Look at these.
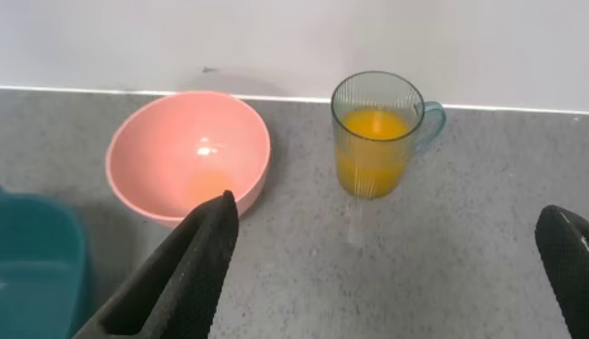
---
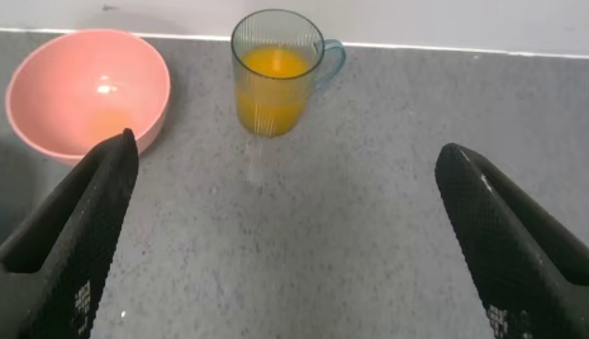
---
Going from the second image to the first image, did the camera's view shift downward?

no

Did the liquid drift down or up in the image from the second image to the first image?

down

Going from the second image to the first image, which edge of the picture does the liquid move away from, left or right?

left

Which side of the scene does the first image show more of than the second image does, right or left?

left

